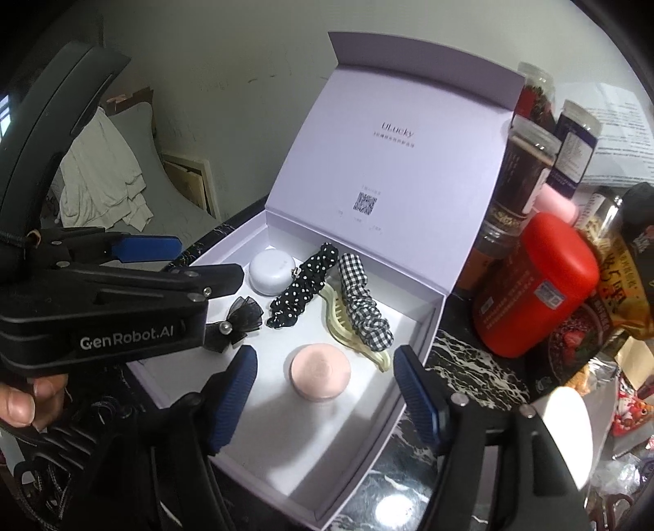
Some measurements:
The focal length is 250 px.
Work out how far point (507, 390) is from the camera's viewpoint. Answer in cm. No need to be exact. Just the number.
Answer: 21
Please report the distance between the lens and the black bow clip. Answer in cm. No need to be exact. Just the number.
Answer: 21
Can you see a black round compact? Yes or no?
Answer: no
At which pixel can you see a white round case, and how far away, in cm?
Answer: (272, 272), 25 cm
Can you measure point (455, 149) to point (375, 396) (cm)? No need to be exact. Just the number.
Answer: 25
Where in the image do you see a gingham scrunchie, and how far from the camera (in cm)?
Answer: (362, 302), 21 cm
